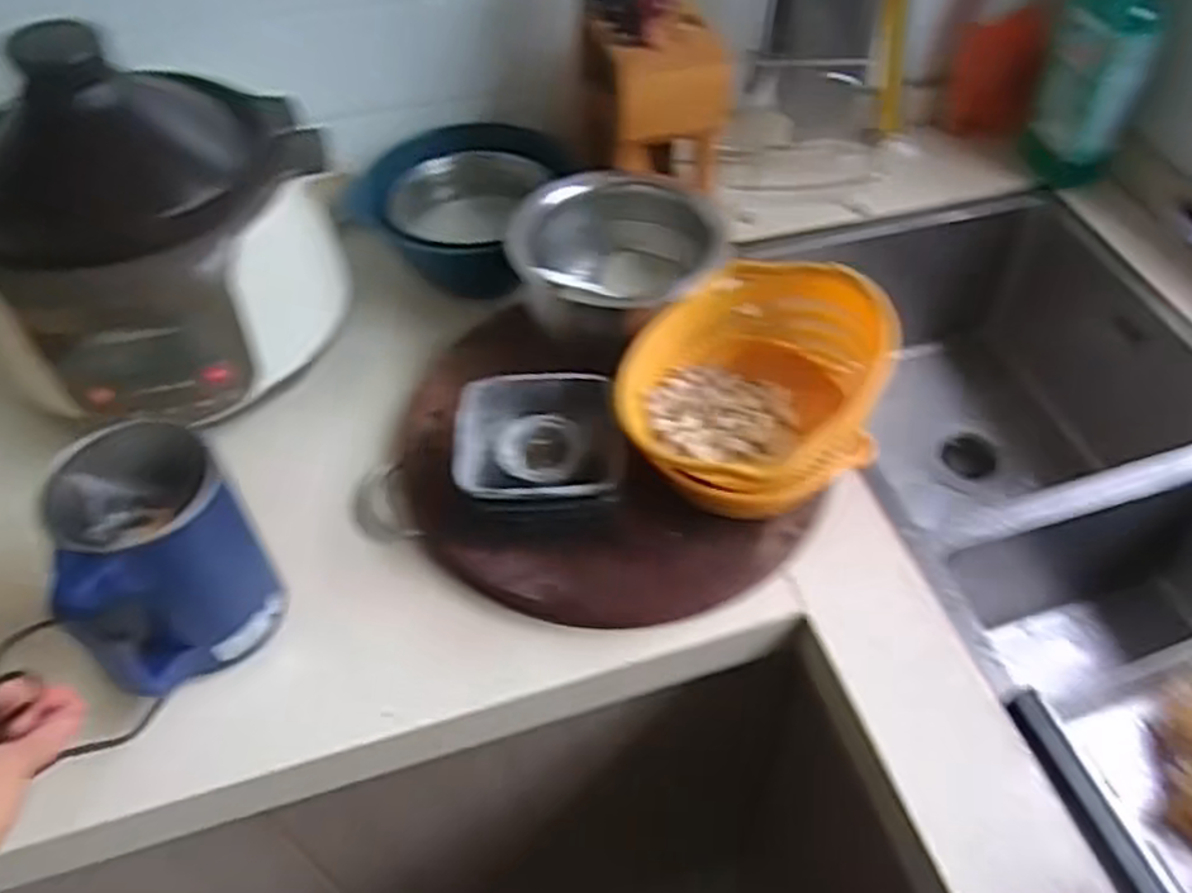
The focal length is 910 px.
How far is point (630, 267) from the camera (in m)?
0.71
